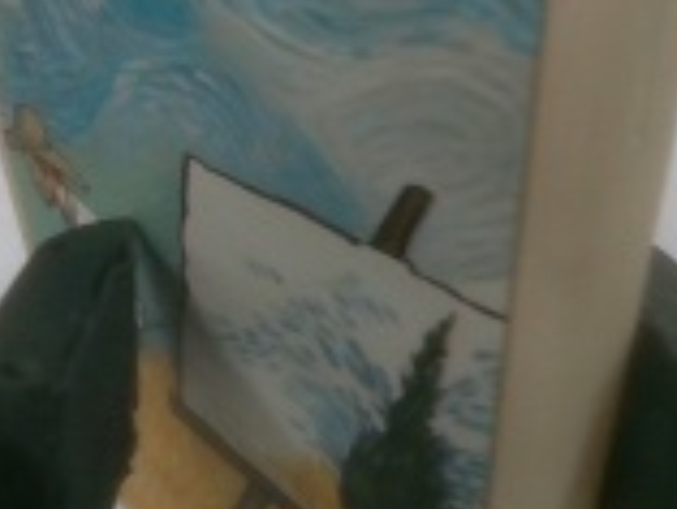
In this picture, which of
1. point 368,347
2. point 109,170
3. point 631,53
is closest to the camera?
point 631,53

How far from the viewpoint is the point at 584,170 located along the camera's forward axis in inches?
2.57

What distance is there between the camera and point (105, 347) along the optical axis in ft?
0.278

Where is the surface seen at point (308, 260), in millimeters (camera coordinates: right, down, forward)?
(-3, 1, 83)

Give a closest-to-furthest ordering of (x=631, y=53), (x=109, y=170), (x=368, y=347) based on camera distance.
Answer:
(x=631, y=53)
(x=368, y=347)
(x=109, y=170)

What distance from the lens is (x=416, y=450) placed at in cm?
8.3

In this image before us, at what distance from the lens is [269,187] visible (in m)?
0.082

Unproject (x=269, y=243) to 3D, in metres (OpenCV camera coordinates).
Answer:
(-0.006, -0.001, 0.085)

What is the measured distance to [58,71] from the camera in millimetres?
102

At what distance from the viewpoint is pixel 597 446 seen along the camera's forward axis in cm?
8.4

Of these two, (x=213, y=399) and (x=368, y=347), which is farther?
(x=213, y=399)

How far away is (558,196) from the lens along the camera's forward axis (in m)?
0.067

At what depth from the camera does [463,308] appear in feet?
0.244

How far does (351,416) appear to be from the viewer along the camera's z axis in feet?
0.283

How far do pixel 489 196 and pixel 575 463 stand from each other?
27mm

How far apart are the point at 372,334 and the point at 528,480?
0.69 inches

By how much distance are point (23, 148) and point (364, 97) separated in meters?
0.071

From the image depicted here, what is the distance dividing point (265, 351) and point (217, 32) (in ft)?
0.102

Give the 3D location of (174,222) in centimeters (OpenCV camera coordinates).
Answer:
(-1.7, -0.3, 9.4)

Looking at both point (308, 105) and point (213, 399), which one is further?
point (213, 399)

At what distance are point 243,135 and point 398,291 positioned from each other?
0.064ft

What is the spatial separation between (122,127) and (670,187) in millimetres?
190
